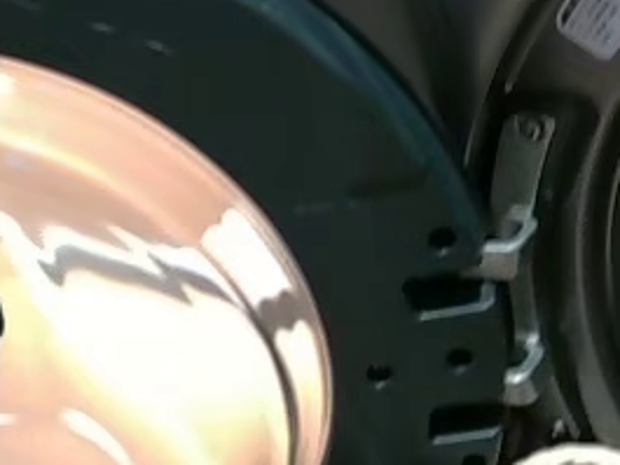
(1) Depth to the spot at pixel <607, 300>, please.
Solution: 0.371m.
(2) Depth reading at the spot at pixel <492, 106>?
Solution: 0.352m.
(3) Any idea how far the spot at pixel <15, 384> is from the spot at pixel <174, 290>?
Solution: 0.060m.
